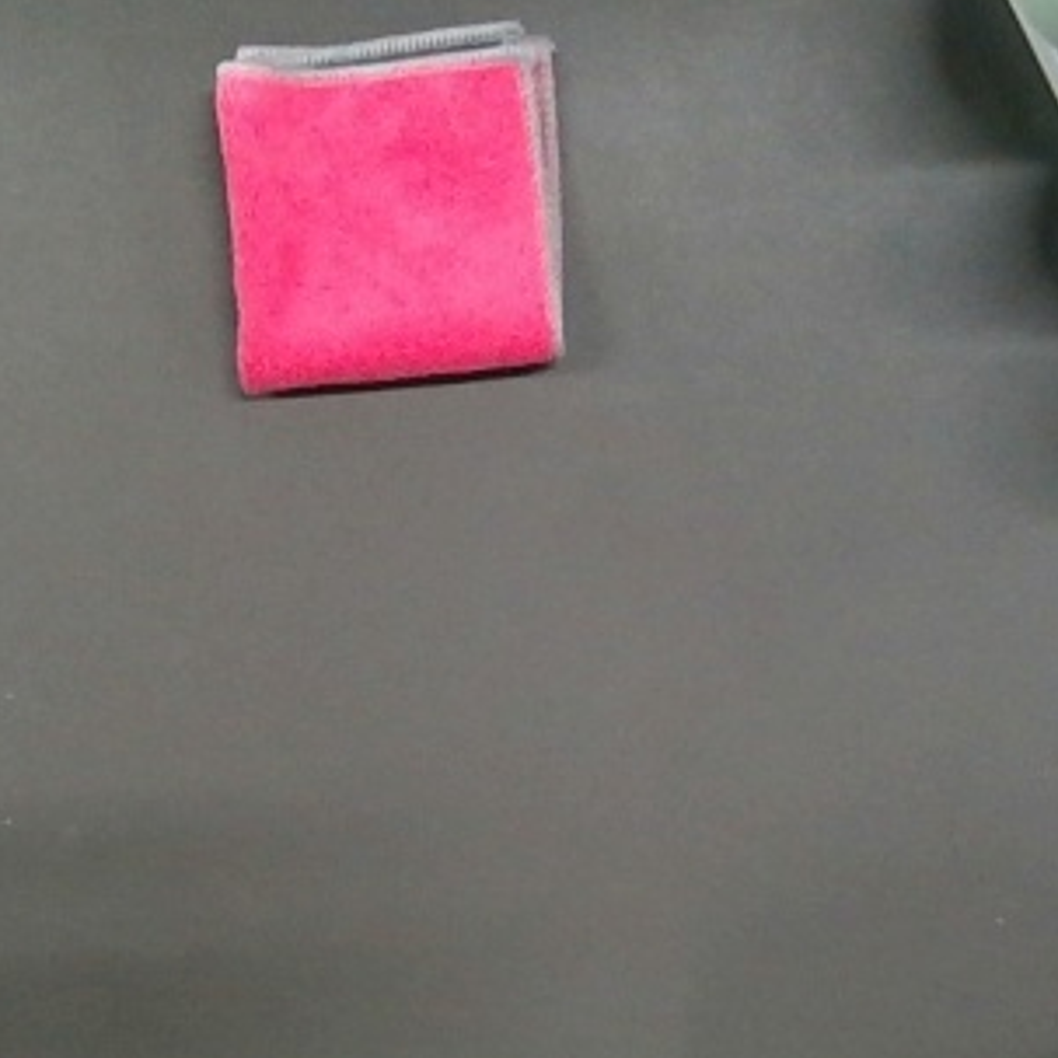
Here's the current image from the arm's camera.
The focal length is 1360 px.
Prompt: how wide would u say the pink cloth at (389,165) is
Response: 119 mm

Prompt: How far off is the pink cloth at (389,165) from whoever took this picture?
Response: 490 mm

